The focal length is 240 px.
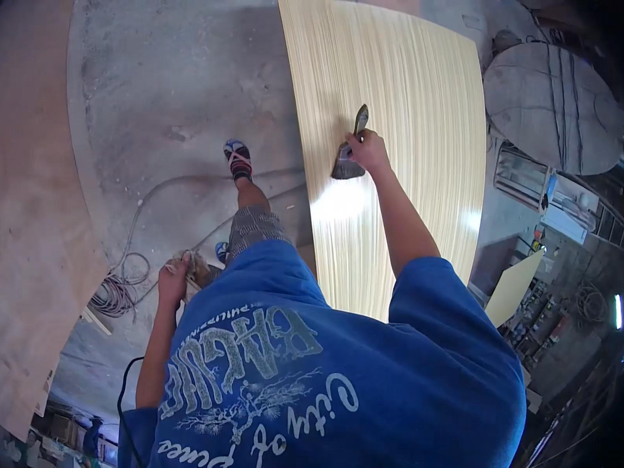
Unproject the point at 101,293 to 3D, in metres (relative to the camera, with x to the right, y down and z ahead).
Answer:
(-1.455, 0.421, 1.148)

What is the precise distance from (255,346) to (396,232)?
1.005ft

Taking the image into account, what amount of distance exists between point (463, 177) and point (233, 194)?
1.08m

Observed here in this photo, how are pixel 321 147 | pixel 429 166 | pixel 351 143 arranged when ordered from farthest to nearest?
pixel 429 166
pixel 321 147
pixel 351 143

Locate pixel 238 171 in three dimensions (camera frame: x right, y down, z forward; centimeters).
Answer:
(-35.5, -30.5, 109.8)

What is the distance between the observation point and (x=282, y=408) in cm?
16.1

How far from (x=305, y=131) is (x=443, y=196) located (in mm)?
565

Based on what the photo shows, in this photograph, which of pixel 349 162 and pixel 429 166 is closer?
pixel 349 162

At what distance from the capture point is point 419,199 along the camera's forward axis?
0.74 m

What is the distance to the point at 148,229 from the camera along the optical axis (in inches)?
44.17

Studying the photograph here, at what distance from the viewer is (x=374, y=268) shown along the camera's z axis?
786mm

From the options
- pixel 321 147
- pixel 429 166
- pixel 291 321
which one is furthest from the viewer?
pixel 429 166

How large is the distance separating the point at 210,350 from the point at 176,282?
273 mm

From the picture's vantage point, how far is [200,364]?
0.22m

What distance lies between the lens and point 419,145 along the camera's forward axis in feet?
2.20

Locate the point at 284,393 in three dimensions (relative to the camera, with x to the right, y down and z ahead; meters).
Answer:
(-0.021, 0.144, 0.181)

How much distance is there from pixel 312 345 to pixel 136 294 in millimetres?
1558

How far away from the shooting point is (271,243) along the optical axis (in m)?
0.54

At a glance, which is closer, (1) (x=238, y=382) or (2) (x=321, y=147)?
(1) (x=238, y=382)

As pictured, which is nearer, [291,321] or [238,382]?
[238,382]

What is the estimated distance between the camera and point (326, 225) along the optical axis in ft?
2.21

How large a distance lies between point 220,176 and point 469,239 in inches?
49.48

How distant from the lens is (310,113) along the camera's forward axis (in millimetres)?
538
